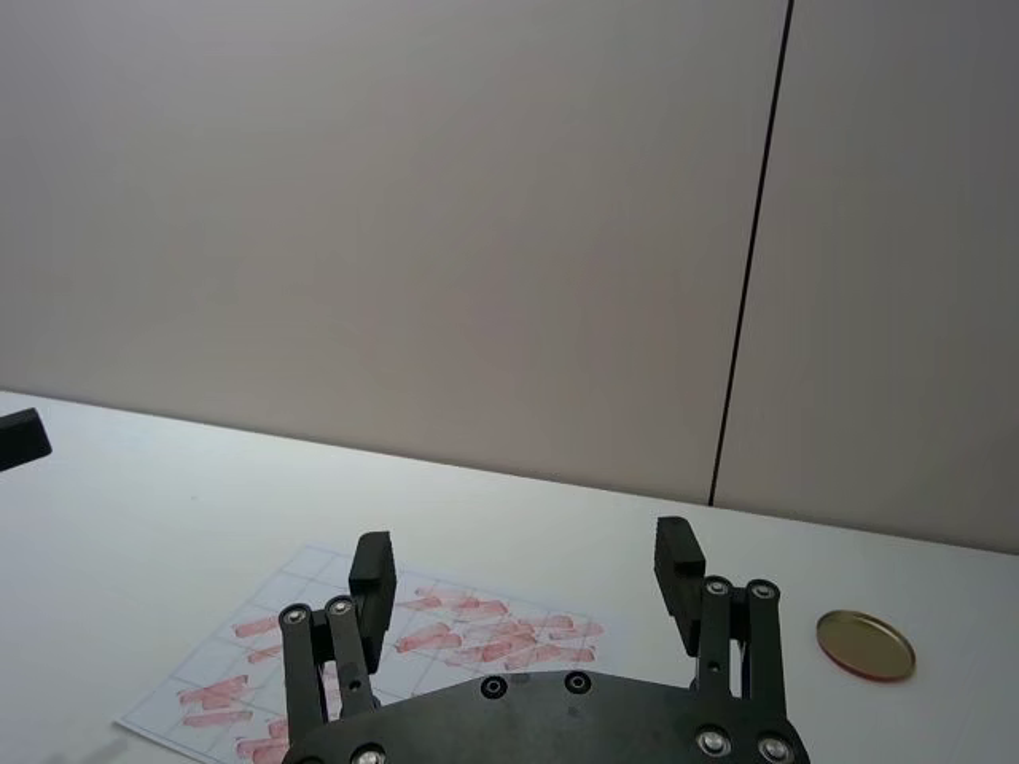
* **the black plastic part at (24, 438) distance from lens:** 328 millimeters.
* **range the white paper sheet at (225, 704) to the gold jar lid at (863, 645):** 459 millimeters.
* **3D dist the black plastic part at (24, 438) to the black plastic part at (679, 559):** 352 millimeters.
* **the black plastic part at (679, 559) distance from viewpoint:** 138 millimeters.
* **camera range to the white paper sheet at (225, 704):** 401 millimeters.
